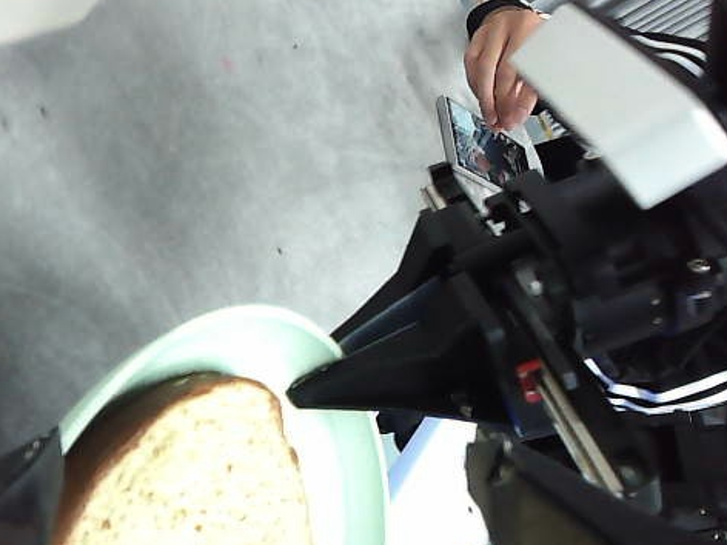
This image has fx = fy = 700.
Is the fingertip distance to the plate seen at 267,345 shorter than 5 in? Yes.
